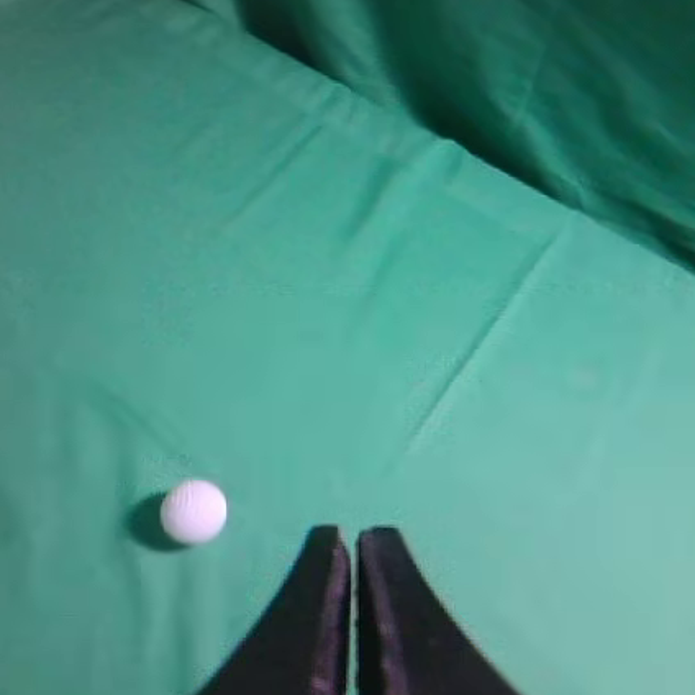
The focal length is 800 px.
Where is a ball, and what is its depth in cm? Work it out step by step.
Position in the image: (195, 512)
Opposite edges: (161, 513), (227, 513)
Apparent size = 227 - 161 = 66 px
True size ~ 4.0 cm
Distance = focal length * true size / apparent size = 800 * 4.0 / 66 = 48.5 cm
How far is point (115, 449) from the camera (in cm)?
55.3
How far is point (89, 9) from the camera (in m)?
0.78
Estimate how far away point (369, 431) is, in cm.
57.3
